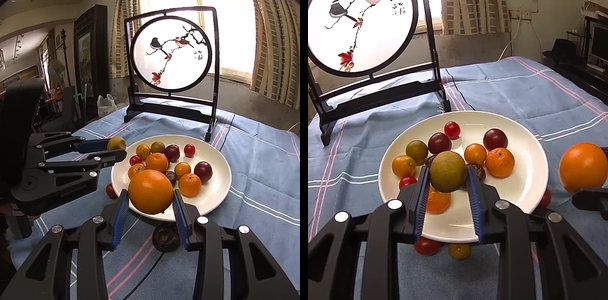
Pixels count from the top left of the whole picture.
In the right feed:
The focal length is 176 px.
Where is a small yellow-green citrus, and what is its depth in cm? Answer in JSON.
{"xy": [448, 171], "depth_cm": 10.8}
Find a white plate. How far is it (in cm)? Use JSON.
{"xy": [533, 169], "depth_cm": 23.8}
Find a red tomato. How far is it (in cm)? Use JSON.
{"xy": [426, 245], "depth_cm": 16.5}
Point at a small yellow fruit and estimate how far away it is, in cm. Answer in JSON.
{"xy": [459, 251], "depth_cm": 15.7}
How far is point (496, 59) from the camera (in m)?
1.161
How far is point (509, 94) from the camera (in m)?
0.467
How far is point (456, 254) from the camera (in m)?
0.156
